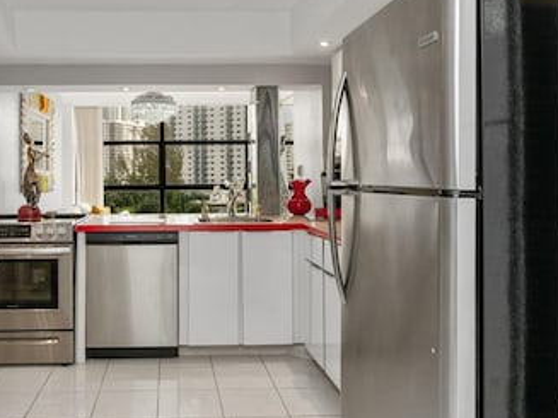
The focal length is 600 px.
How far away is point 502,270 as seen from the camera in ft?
4.95

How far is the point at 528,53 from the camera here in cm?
149

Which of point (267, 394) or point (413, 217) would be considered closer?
point (413, 217)

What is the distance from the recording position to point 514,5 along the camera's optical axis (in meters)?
1.47

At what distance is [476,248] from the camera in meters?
1.49

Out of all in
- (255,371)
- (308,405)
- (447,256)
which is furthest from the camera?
(255,371)

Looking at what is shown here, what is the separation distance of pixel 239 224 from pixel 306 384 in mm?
1121

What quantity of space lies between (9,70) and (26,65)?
15 centimetres

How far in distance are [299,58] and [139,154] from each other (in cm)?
405

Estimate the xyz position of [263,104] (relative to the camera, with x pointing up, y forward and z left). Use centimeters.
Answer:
(83, 474, 13)

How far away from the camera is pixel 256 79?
4.69m

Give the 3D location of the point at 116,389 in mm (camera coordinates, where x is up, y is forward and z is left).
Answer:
(-1033, 3382, 929)

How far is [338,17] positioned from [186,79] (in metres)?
1.52

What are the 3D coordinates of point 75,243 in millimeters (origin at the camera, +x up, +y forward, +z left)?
(-231, 3865, 1355)

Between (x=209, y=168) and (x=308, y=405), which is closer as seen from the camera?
(x=308, y=405)

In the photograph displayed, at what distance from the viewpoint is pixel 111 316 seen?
155 inches

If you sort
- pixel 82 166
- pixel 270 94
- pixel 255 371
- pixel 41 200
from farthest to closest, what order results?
1. pixel 82 166
2. pixel 41 200
3. pixel 270 94
4. pixel 255 371

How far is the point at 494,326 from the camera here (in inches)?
59.4

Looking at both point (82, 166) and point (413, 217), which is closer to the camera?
point (413, 217)

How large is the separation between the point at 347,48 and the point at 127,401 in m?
2.19

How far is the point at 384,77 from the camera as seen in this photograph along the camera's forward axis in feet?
5.93

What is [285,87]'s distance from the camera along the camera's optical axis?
4791 mm

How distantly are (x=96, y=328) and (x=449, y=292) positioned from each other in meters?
2.97
